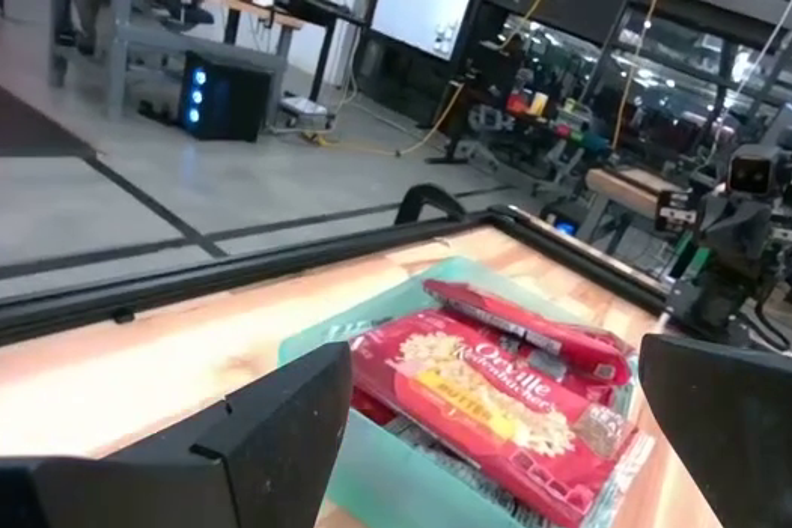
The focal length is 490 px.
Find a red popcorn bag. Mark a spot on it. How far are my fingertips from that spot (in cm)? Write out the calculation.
Where the fingertips would meet: at (495, 360), depth ≈ 11.0 cm
Red popcorn bag: at (544, 441), depth ≈ 25.2 cm
Ahead = object depth - fingertip depth = 25.2 - 11.0 = 14.2 cm
Right of the fingertips ≈ 3.9 cm
Down from the fingertips ≈ 6.7 cm
Total distance = √(ahead² + right² + down²) = √(14.2² + 3.9² + 6.7²) = 16.2 cm
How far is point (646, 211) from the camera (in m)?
1.845
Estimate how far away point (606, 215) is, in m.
2.160
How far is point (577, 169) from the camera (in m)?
3.497
